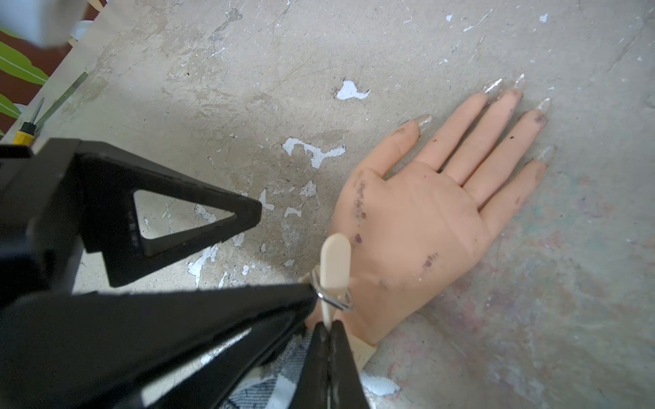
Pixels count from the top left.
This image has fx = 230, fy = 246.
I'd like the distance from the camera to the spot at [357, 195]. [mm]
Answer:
134 millimetres
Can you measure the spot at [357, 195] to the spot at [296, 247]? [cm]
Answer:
7.7 centimetres
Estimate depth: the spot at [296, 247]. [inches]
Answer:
7.3 inches
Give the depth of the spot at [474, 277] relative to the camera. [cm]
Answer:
14.7 centimetres
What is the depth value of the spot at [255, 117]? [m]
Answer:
0.244 metres
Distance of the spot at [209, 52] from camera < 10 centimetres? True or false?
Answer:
false
